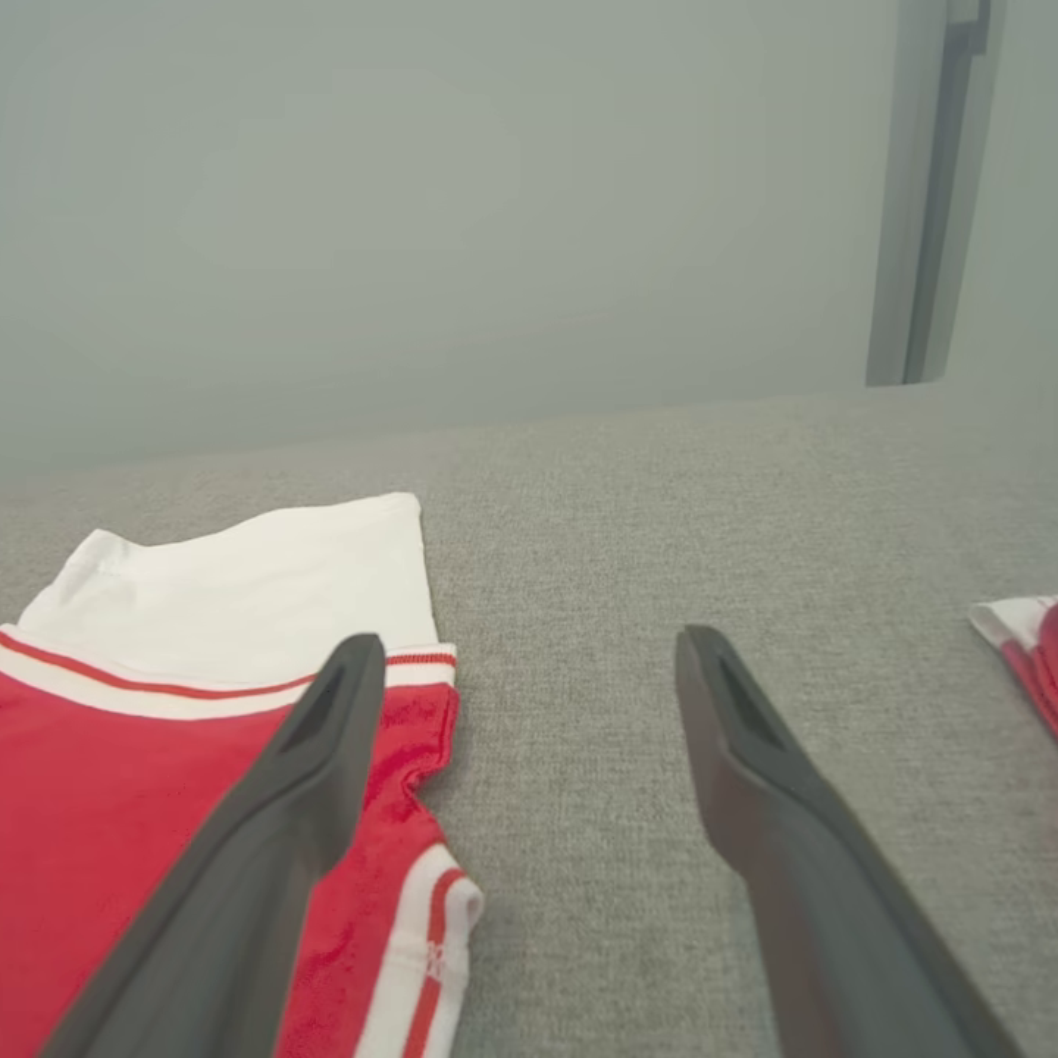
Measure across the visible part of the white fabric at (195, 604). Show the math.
Physical span: about 14.1 cm
Endpoints: (20, 627), (425, 576)
Apparent span = sqrt((425 - 20)^2 + (627 - 576)^2) = 408 px
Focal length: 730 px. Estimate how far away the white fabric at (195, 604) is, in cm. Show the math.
Distance from the camera = focal length * physical span / apparent span = 730 * 14.1 / 408 = 25.2 cm
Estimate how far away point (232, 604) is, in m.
0.236
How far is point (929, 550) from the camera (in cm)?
21.0
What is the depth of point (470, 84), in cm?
50.3
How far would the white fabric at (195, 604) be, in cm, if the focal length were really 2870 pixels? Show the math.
Distance from the camera = focal length * physical span / apparent span = 2870 * 14.1 / 408 = 99.2 cm
